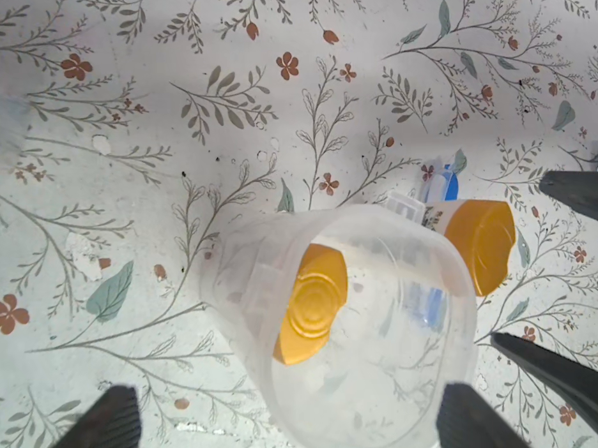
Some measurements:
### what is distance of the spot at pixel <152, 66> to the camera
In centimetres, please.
23.9 cm

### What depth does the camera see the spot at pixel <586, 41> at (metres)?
0.368 m

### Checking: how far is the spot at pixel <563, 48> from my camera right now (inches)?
14.1 in

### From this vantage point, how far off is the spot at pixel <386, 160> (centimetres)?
29.7 cm

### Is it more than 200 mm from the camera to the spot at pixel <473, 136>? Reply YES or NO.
YES

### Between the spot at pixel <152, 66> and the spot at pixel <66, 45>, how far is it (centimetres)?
4.5 cm

